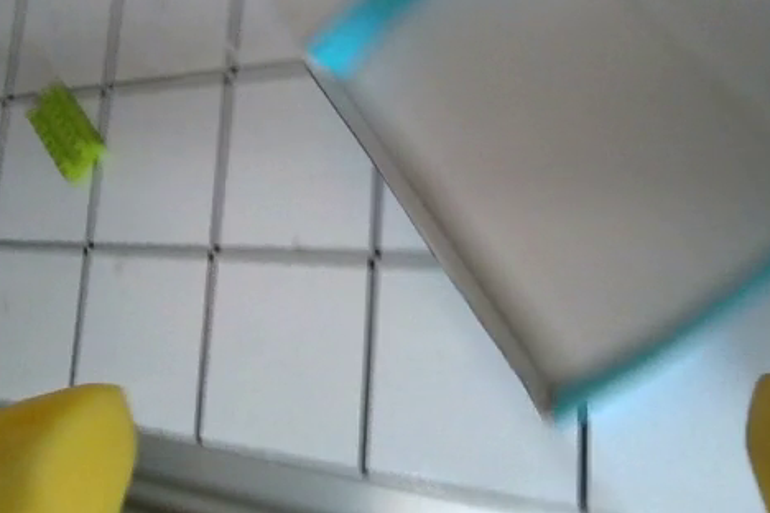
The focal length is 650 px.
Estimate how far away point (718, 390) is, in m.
0.241
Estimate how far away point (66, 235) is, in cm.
40.4
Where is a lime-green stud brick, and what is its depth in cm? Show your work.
Position in the image: (58, 120)
Edges: (45, 146), (88, 119)
Apparent span = √((88 − 45)² + (146 − 119)²) = 51 px
Real span ≈ 3.3 cm
Distance = focal length × real span / apparent span = 650 × 3.3 / 51 = 42.1 cm
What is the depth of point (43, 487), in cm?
7.4
